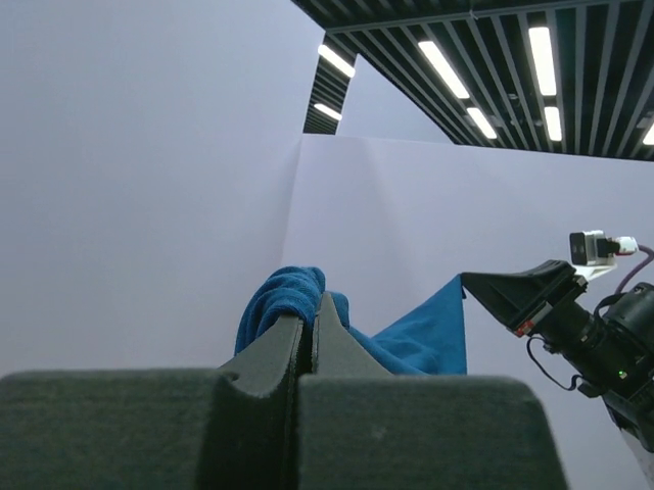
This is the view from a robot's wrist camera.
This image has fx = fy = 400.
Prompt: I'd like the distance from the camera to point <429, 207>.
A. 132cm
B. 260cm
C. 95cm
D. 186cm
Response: C.

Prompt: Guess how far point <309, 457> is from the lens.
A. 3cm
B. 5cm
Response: A.

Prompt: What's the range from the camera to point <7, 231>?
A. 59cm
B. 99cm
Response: A.

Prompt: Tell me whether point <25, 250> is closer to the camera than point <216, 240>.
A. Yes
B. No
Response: A.

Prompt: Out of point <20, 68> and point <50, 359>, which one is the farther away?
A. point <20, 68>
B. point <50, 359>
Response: B.

